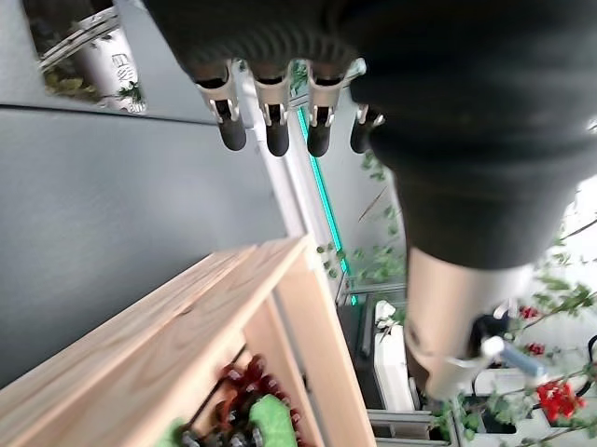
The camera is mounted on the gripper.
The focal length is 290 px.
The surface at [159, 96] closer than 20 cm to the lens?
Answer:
no
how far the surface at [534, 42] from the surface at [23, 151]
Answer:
They're about 29.5 cm apart.
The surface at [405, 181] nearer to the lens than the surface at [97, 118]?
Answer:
yes
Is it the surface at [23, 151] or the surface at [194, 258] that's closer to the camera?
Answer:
The surface at [23, 151] is closer.
